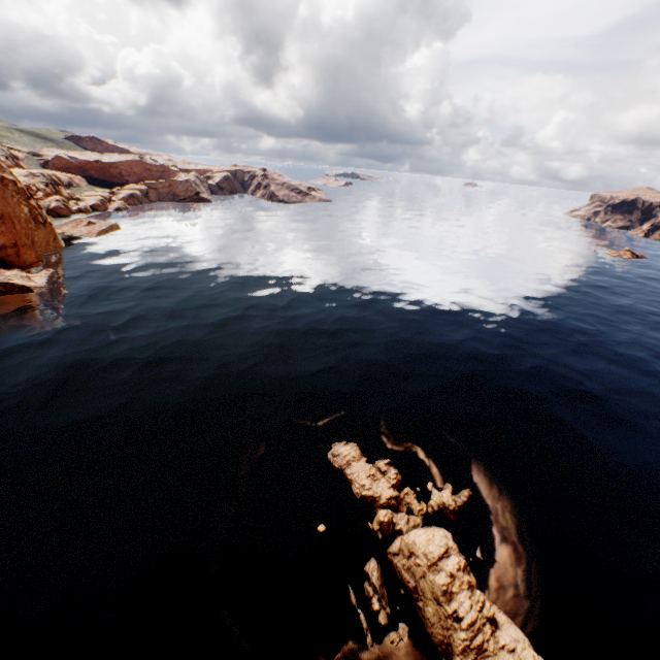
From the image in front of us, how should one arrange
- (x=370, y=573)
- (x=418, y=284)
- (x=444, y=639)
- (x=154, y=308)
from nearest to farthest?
1. (x=444, y=639)
2. (x=370, y=573)
3. (x=154, y=308)
4. (x=418, y=284)

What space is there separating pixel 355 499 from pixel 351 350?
59.7ft

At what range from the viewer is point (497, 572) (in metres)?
18.0

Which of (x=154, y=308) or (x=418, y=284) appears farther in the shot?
(x=418, y=284)

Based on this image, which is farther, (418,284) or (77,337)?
(418,284)

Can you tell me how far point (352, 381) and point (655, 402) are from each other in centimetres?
3016

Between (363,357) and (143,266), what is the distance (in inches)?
1675

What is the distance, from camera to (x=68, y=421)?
985 inches

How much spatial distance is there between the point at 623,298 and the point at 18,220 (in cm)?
10053

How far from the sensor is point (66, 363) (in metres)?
31.1

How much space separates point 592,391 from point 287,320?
34147 millimetres

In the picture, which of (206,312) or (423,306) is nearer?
(206,312)

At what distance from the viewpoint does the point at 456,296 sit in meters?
54.3

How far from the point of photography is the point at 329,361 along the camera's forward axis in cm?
3478

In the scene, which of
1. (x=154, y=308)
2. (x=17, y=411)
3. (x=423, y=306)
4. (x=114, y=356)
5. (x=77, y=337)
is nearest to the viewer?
(x=17, y=411)

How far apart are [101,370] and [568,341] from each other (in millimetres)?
53716

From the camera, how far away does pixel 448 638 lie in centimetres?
1458

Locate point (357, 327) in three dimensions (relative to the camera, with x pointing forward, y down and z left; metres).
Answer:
(42.06, -0.33, -3.48)

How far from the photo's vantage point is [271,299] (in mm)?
47656

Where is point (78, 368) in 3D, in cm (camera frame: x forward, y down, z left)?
(3064, 359, 2332)

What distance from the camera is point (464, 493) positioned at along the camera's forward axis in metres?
21.8

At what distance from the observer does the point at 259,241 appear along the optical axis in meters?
75.6

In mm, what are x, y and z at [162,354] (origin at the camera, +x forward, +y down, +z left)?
(33625, 2469, 17075)
